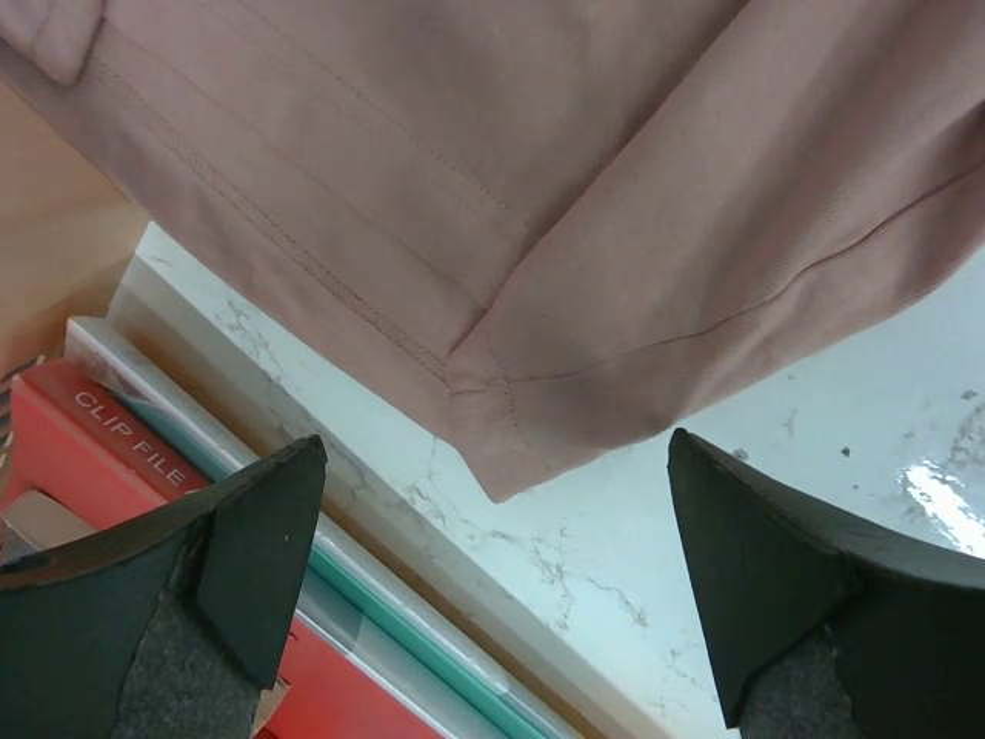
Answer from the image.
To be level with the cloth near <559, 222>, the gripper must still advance 3.9 centimeters.
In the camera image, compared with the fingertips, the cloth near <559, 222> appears higher.
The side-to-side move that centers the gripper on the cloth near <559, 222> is 1.6 centimeters to the right.
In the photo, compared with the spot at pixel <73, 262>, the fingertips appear lower.
